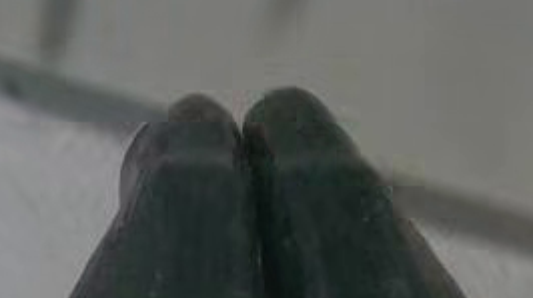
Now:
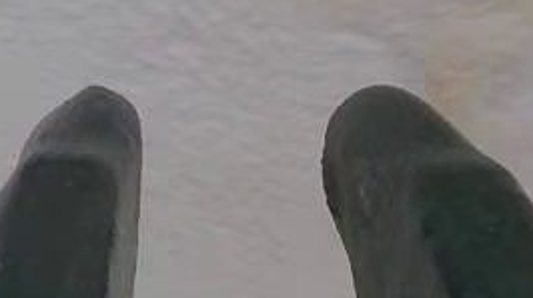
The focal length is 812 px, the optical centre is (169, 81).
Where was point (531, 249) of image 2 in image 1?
on the gripper
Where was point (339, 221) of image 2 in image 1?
on the gripper
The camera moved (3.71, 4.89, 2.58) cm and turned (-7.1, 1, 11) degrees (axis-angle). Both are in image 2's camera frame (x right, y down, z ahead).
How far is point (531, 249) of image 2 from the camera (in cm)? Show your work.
Match in image 1: it moves with the camera, so can't triangulate
Estimated depth ≈ 6.8 cm
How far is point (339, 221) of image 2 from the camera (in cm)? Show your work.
Match in image 1: it moves with the camera, so can't triangulate
Estimated depth ≈ 10.7 cm
